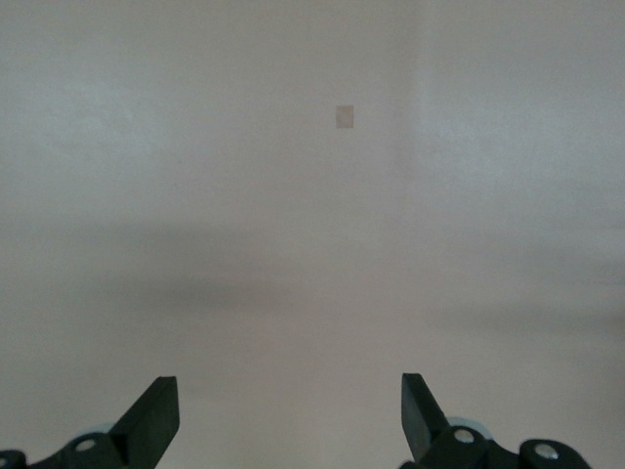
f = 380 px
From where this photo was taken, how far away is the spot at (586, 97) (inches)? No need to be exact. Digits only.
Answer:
20
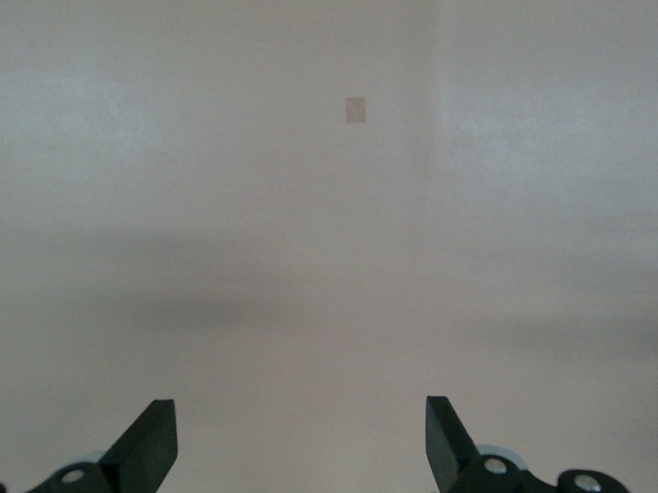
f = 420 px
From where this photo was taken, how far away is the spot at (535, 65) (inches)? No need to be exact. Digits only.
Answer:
20
